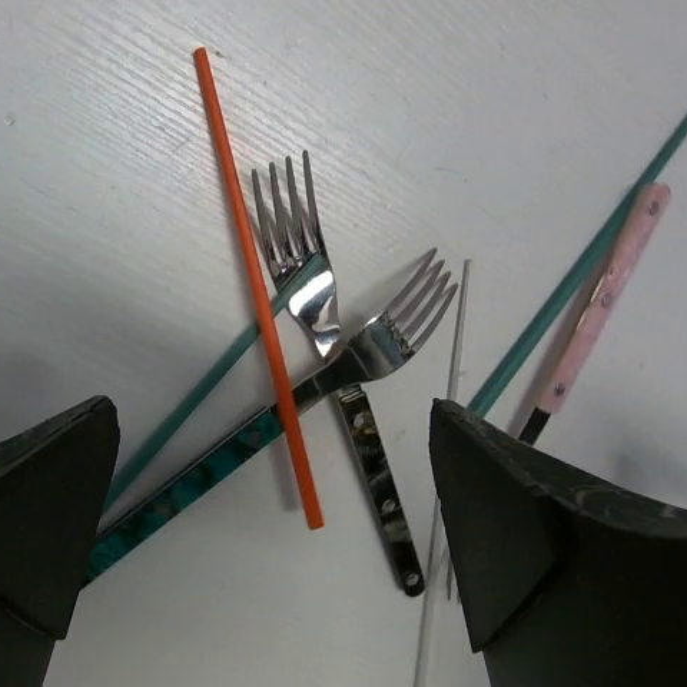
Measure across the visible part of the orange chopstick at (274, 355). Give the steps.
Real size ≈ 19.3 cm
Endpoints: (200, 47), (316, 529)
Apparent size = sqrt((316 - 200)^2 + (529 - 47)^2) = 496 px
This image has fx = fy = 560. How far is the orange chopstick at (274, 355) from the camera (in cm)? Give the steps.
Distance = focal length * real size / apparent size = 560 * 19.3 / 496 = 21.8 cm
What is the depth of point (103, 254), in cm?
20.3
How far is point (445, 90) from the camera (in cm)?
22.4
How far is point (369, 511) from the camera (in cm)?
26.1
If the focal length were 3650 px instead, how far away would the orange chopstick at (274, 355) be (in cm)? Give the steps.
Distance = focal length * real size / apparent size = 3650 * 19.3 / 496 = 142.0 cm
